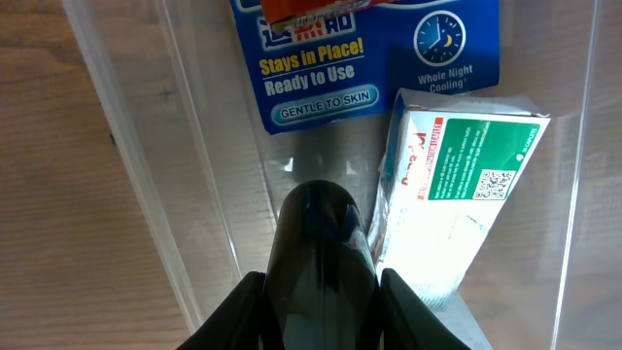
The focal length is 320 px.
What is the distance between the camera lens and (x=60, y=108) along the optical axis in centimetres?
16.2

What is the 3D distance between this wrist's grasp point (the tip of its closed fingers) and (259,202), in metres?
0.091

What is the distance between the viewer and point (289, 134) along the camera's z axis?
0.546 feet

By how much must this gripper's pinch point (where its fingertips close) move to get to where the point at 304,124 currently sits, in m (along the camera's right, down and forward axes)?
(-0.002, -0.055, 0.036)

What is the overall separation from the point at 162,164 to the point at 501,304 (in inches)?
8.98

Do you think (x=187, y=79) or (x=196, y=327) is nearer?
(x=187, y=79)

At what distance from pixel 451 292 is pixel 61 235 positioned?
0.222 meters

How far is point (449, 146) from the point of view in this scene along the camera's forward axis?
114 millimetres

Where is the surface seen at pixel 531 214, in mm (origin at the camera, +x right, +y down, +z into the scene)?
(129, 23, 184)

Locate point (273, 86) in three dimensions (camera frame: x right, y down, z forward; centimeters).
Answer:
(-1.5, -3.6, 12.5)

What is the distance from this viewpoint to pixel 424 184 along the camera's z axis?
121 millimetres

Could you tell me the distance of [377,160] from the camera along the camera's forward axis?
0.563 feet

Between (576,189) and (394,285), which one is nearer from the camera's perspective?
(394,285)

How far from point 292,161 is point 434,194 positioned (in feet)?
0.255

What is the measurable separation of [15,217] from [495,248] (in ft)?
0.936

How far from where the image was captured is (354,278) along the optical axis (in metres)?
0.082

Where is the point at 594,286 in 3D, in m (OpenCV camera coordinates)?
(0.182, 0.071, 0.201)

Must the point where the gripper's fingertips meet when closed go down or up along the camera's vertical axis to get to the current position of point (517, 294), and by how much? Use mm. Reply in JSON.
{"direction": "down", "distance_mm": 43}

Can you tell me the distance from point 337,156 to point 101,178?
0.432 ft

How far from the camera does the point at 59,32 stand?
15.0 centimetres

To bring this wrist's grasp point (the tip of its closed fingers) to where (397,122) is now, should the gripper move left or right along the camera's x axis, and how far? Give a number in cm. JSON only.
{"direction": "right", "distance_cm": 3.3}

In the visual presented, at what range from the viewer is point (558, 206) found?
0.598 ft

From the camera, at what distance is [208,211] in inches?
7.14

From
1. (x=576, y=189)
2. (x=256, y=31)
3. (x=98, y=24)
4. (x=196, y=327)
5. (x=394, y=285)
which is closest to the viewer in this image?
(x=394, y=285)

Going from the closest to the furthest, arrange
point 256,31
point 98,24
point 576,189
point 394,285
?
1. point 394,285
2. point 256,31
3. point 98,24
4. point 576,189

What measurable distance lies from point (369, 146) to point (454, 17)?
2.80 inches

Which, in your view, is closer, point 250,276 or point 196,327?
point 250,276
